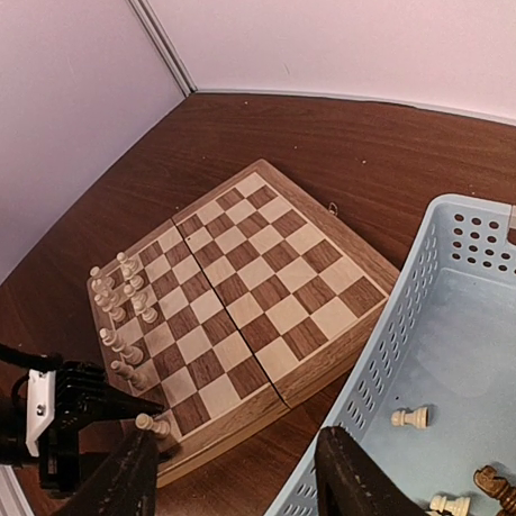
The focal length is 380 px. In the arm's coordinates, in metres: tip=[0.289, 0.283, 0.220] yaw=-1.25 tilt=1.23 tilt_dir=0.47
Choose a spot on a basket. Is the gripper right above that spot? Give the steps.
Basket: pixel (478, 336)
Going straight down, the gripper lands at: (350, 502)
Error right in the picture ~ 0.128 m
Error up in the picture ~ 0.103 m
Picture right, in the arm's axes = (cos(yaw), sin(yaw)) = (cos(-1.25), sin(-1.25)) = (0.315, -0.949)
Picture up, in the arm's axes = (-sin(yaw), cos(yaw)) = (0.949, 0.315)
Move = error right * picture right + error up * picture up = 0.128 * (0.315, -0.949) + 0.103 * (0.949, 0.315) = (0.138, -0.089) m
New position = tip + move = (0.289, 0.283) + (0.138, -0.089) = (0.427, 0.194) m
Distance to move = sqrt(0.138**2 + (-0.089)**2) = 0.164 m
Lined up (within 0.02 m)? 0.164 >= 0.02, so no
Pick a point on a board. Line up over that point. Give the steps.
Board: pixel (265, 292)
Going straight down, the gripper lands at: (350, 502)
Error right in the picture ~ -0.044 m
Error up in the picture ~ 0.192 m
Picture right, in the arm's axes = (cos(yaw), sin(yaw)) = (cos(-1.25), sin(-1.25)) = (0.315, -0.949)
Picture up, in the arm's axes = (-sin(yaw), cos(yaw)) = (0.949, 0.315)
Move = error right * picture right + error up * picture up = -0.044 * (0.315, -0.949) + 0.192 * (0.949, 0.315) = (0.168, 0.102) m
New position = tip + move = (0.289, 0.283) + (0.168, 0.102) = (0.457, 0.385) m
Distance to move = sqrt(0.168**2 + 0.102**2) = 0.197 m
Lined up already (within 0.02 m)? 0.197 >= 0.02, so no
